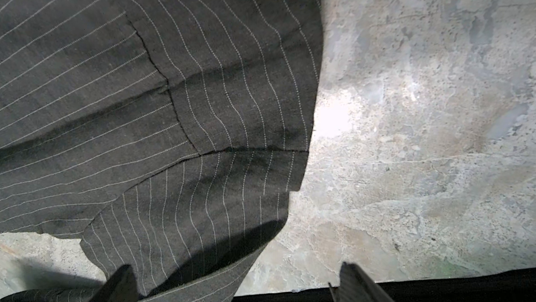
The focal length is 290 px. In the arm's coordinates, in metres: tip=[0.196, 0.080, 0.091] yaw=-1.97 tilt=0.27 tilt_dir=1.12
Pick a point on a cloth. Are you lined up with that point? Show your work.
Cloth: at (70, 22)
Going straight down, the gripper lands at: (263, 158)
Offset right in the picture ~ -0.117 m
Offset up in the picture ~ 0.059 m
Picture right, in the arm's axes = (cos(yaw), sin(yaw)) = (cos(-1.97), sin(-1.97)) = (-0.389, -0.921)
Picture up, in the arm's axes = (-sin(yaw), cos(yaw)) = (0.921, -0.389)
Move = offset right * picture right + offset up * picture up = -0.117 * (-0.389, -0.921) + 0.059 * (0.921, -0.389) = (0.100, 0.085) m
Goal = tip + move = (0.196, 0.080) + (0.100, 0.085) = (0.296, 0.165) m
Distance to move = sqrt(0.100**2 + 0.085**2) = 0.131 m
Lined up (within 0.02 m)? 0.131 >= 0.02, so no
